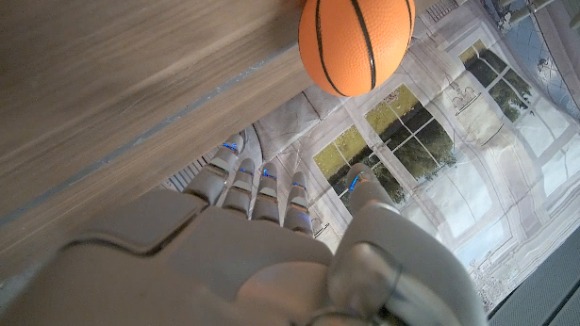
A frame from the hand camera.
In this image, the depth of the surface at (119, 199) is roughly 0.41 metres.
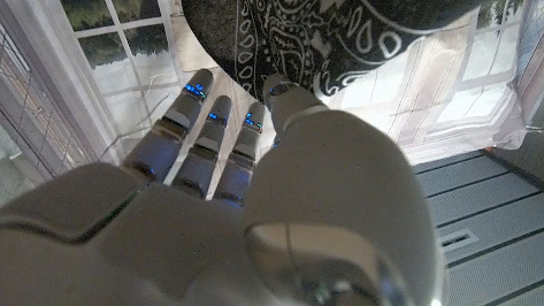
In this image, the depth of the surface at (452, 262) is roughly 1.44 metres.
